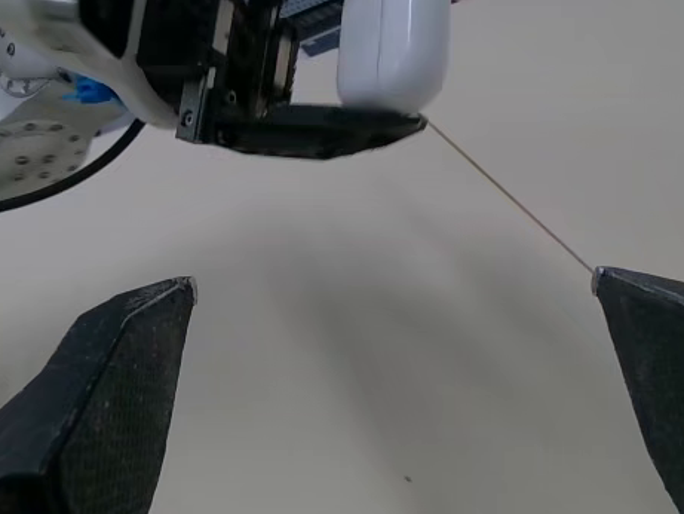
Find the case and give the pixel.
393,28
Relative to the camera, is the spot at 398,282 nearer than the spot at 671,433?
no
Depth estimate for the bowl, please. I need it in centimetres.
No bowl in view, so I can't say.
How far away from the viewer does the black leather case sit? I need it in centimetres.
I don't see the black leather case anywhere in the frame.
